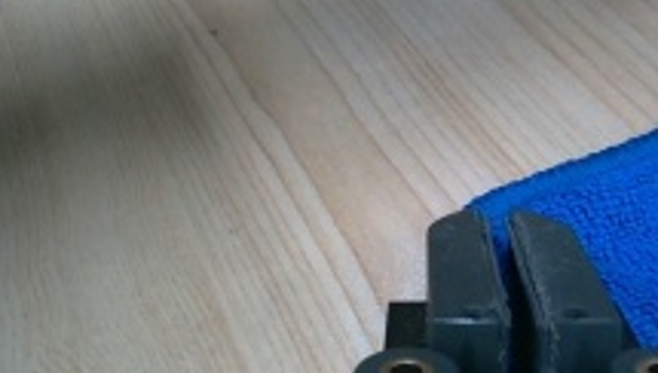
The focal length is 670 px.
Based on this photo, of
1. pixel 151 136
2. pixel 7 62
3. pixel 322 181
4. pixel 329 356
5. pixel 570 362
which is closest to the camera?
pixel 570 362

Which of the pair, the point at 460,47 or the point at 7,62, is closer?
the point at 460,47

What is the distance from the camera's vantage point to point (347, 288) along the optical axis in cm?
13.6

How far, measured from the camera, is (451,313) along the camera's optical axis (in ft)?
0.25

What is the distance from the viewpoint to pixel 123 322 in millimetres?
144

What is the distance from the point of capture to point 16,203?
6.70 inches

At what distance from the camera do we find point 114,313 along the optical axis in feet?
0.48

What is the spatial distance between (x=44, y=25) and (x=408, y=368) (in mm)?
175

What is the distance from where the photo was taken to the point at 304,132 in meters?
0.16

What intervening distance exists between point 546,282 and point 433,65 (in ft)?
0.32

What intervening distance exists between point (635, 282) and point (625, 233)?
0.01m

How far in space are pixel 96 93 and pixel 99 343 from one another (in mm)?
72

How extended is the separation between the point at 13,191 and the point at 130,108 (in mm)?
33

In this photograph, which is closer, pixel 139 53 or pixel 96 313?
pixel 96 313

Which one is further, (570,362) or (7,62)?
(7,62)

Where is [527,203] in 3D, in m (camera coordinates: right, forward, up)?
(0.039, 0.126, -0.003)

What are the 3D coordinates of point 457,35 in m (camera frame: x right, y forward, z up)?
(0.033, 0.169, 0.039)

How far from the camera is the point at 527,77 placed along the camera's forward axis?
15.7 cm

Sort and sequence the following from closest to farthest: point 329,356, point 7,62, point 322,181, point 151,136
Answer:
point 329,356, point 322,181, point 151,136, point 7,62

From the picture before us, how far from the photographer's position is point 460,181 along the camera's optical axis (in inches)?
5.68

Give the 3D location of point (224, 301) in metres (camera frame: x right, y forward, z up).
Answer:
(-0.021, 0.141, -0.024)

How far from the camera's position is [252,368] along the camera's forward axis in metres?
0.13

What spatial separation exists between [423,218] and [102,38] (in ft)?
0.36
